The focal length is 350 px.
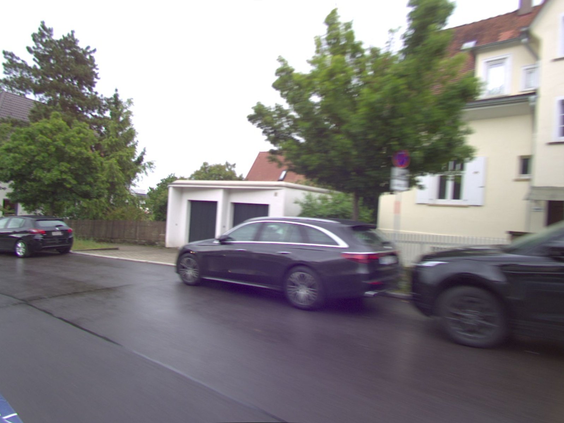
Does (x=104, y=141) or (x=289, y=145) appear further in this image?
(x=104, y=141)

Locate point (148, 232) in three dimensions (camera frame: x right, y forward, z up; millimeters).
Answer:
(-6879, 17683, -1070)

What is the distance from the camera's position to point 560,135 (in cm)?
1070

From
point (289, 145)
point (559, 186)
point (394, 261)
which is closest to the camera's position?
point (394, 261)

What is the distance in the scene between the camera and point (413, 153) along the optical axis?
770cm

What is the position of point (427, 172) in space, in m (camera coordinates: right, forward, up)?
(3.31, 8.25, 0.87)

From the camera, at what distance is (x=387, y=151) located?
8.05 m

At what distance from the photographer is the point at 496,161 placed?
12.1 metres

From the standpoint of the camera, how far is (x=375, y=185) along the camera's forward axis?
8.13m

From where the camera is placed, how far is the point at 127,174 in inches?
887

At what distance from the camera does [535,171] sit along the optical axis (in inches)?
447

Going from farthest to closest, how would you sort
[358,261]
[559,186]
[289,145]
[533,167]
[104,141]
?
[104,141], [533,167], [559,186], [289,145], [358,261]

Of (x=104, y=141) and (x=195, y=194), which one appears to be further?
(x=104, y=141)

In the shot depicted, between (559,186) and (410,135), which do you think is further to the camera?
(559,186)

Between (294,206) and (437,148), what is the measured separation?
7328 mm

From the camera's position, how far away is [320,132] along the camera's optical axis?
25.7ft

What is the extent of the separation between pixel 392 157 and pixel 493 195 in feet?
20.1

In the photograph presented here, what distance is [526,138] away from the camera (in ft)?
38.3

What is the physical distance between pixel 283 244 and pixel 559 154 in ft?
30.5

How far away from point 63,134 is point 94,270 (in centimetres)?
948

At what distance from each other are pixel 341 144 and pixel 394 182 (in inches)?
58.4

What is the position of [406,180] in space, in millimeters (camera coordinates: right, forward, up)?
(2589, 7533, 637)

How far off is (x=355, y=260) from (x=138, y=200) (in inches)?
882
